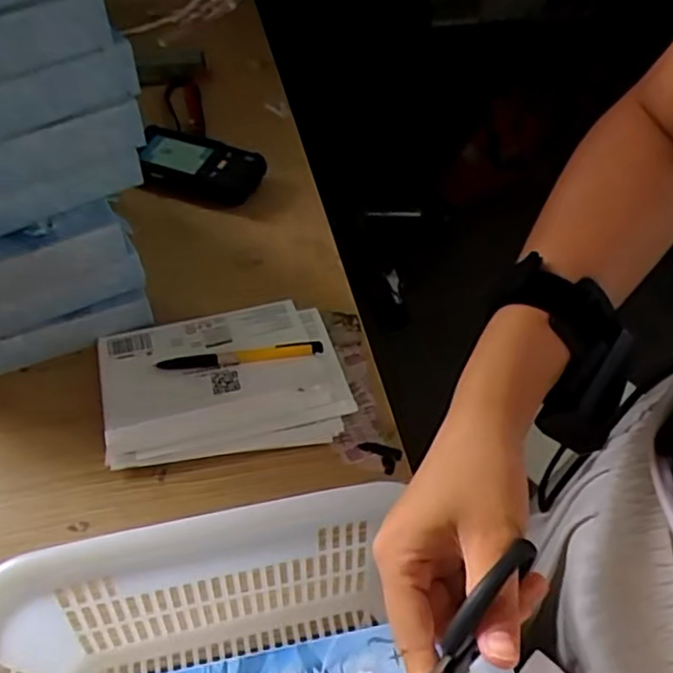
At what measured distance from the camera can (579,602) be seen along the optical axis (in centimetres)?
36.5

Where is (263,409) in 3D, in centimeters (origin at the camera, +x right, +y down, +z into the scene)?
(-5.8, 5.8, 51.9)

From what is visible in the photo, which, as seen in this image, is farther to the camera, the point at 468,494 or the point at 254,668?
the point at 254,668

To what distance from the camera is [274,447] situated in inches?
20.58

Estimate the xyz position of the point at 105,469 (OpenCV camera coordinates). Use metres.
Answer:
(-0.179, 0.103, 0.505)

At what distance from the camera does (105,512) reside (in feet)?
1.596

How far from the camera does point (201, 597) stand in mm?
404

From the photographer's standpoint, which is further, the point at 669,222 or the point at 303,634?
the point at 303,634

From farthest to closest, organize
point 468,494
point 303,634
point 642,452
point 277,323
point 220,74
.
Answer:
point 220,74, point 277,323, point 303,634, point 642,452, point 468,494

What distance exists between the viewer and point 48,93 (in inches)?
17.97

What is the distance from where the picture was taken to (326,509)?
0.382m

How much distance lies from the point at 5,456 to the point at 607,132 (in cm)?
48.0

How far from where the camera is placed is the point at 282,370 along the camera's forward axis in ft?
1.793

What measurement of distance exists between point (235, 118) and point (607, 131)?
0.700 m

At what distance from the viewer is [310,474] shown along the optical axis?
1.685ft

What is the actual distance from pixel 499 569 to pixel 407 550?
0.131 ft

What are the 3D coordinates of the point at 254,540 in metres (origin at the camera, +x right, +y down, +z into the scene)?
(-0.048, 0.118, 0.376)

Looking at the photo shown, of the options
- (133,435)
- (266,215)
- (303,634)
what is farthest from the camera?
(266,215)

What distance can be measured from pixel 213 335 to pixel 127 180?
0.490ft

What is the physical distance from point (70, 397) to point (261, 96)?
1.870ft

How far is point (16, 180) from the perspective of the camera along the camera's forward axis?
1.578 ft

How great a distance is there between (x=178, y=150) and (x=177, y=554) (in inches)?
19.99

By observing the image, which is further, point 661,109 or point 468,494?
point 661,109
